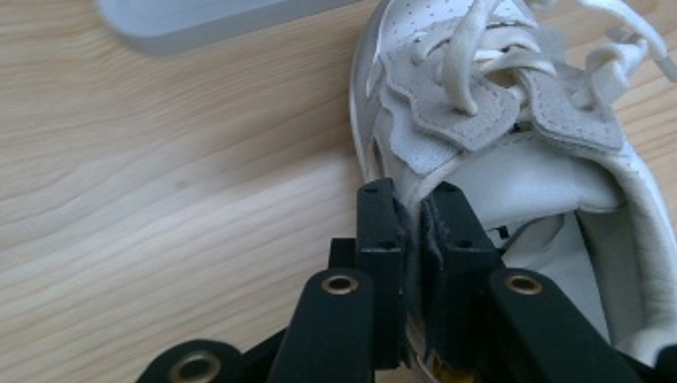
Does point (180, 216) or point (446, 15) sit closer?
point (446, 15)

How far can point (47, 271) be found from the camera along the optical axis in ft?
0.529

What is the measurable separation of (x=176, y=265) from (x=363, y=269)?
107 mm

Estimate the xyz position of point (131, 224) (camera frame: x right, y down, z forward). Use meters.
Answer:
(-0.077, 0.012, 0.168)

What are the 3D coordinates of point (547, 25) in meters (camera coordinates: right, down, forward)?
(0.103, -0.082, 0.209)

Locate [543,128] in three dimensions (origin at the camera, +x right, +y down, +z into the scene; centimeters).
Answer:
(4.6, -1.4, 9.5)

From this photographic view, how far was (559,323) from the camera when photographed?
0.061m

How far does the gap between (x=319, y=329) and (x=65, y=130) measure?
164 mm

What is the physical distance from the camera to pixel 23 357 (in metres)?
0.152

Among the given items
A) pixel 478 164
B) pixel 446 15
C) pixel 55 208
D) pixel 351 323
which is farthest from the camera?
pixel 55 208

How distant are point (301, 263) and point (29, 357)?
9.5 centimetres

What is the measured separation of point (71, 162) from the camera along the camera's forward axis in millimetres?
175

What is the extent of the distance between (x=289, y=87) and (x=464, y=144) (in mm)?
112

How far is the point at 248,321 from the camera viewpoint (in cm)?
15.8

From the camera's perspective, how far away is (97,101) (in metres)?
0.184

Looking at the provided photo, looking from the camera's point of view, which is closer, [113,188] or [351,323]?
[351,323]

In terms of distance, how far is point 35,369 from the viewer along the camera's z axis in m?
0.150

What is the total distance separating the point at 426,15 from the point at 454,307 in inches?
4.25

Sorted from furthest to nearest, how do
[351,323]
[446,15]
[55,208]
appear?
[55,208]
[446,15]
[351,323]

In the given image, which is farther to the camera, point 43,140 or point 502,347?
point 43,140

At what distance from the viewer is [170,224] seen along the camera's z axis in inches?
6.64

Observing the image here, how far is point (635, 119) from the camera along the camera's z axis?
0.635 feet
